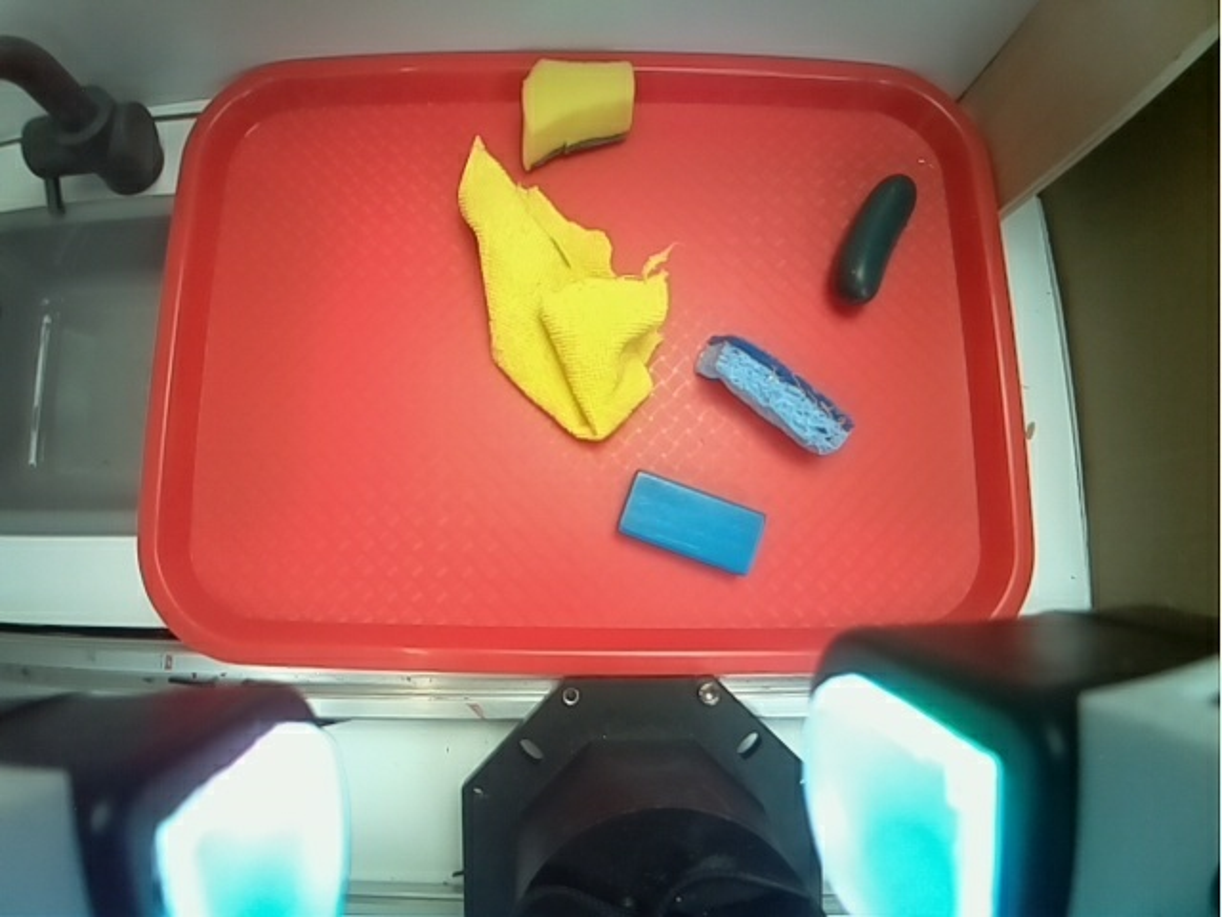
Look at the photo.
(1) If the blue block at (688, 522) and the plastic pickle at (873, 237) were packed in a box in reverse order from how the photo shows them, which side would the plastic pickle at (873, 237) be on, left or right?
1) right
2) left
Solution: 2)
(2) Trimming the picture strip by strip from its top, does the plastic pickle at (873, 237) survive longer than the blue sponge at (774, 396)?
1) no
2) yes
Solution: 1)
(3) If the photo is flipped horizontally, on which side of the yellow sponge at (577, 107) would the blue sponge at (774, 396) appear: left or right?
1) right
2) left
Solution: 2)
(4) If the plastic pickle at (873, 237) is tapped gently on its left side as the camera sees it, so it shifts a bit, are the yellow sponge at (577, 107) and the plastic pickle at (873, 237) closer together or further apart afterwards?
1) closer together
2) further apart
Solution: 2)
